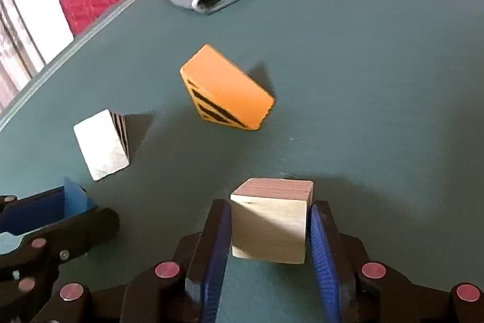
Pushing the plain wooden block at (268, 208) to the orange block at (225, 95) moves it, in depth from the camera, farther
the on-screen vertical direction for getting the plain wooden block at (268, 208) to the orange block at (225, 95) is up
